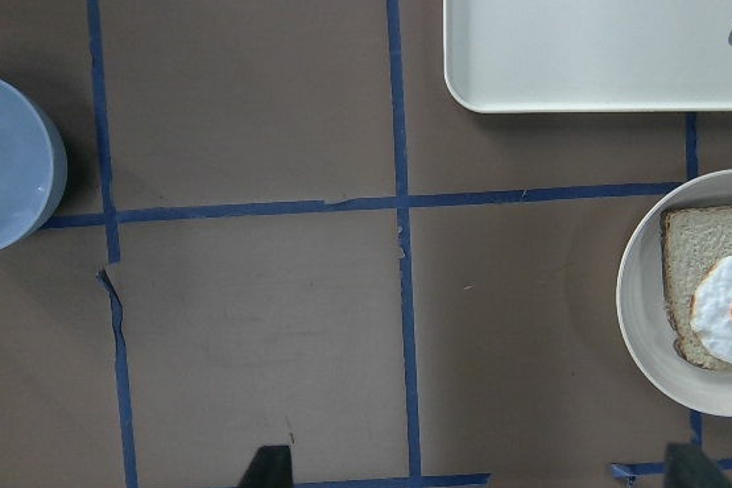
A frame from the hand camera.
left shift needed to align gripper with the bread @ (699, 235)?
No
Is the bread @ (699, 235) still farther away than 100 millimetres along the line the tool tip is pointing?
Yes
